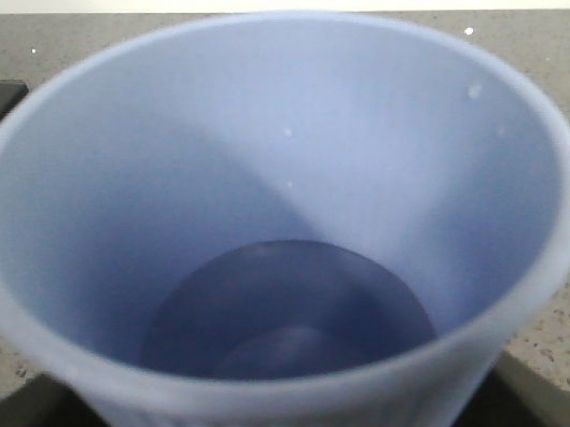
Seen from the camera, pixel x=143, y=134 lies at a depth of 10.2 cm.
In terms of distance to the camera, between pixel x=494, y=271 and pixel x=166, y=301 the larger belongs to pixel x=166, y=301.
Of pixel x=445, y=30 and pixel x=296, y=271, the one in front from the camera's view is pixel x=296, y=271.
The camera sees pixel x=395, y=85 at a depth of 9.8 cm.
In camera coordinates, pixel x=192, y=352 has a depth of 12.5 cm.
